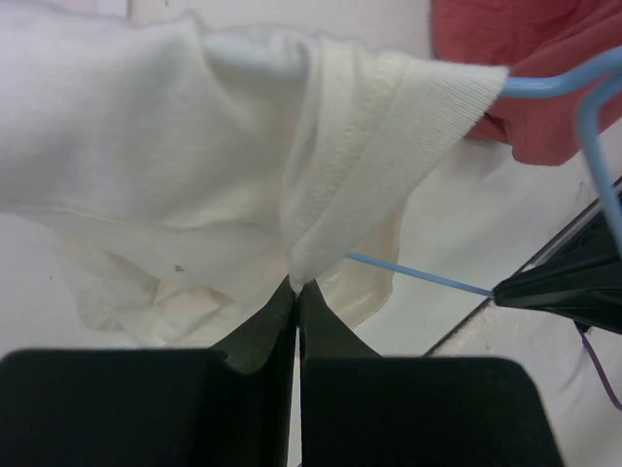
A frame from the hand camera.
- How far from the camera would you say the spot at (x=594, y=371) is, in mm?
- 508 millimeters
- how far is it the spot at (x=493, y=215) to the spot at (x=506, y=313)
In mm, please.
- 129 millimeters
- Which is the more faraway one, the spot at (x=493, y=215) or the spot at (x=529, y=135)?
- the spot at (x=493, y=215)
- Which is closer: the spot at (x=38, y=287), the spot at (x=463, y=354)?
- the spot at (x=38, y=287)
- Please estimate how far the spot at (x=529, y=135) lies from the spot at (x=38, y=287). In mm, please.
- 537 millimeters
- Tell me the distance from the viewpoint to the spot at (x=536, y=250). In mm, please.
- 508 millimeters
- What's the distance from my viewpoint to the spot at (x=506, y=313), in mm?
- 487 millimeters
